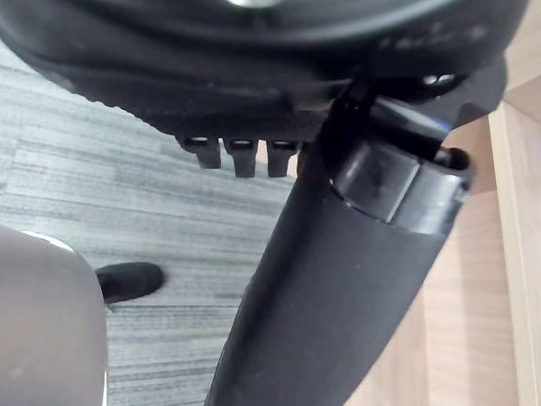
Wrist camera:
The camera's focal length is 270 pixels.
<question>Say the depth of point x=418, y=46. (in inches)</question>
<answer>1.5in</answer>
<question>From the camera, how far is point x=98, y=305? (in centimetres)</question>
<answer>13.4cm</answer>
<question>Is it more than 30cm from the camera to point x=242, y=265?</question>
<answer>yes</answer>
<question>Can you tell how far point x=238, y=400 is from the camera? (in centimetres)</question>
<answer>6.0cm</answer>
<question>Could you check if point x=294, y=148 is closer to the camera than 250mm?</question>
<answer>yes</answer>
